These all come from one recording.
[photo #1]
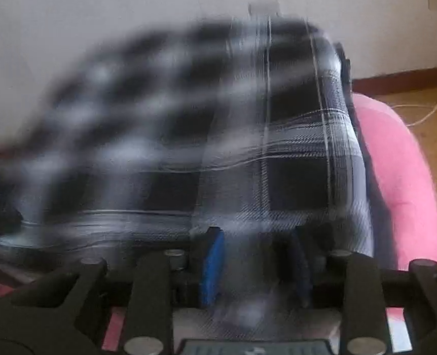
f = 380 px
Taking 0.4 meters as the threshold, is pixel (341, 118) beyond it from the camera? No
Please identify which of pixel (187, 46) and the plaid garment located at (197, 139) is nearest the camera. The plaid garment located at (197, 139)
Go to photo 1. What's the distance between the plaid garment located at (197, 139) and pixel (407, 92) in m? 1.123 meters
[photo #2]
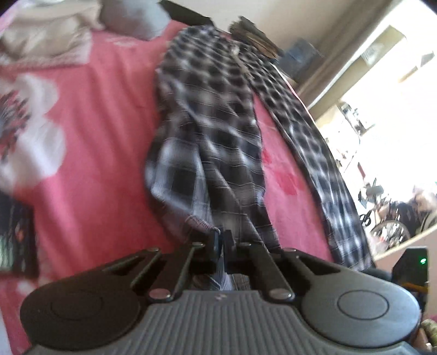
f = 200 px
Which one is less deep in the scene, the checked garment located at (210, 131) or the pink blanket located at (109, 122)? The pink blanket
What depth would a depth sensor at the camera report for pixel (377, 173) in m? 2.153 meters
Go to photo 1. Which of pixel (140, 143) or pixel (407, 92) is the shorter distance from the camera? Pixel (140, 143)
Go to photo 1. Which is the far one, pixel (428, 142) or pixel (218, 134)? Pixel (428, 142)
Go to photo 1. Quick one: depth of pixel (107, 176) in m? 0.181 meters
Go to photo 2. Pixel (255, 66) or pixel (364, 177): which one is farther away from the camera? Pixel (364, 177)
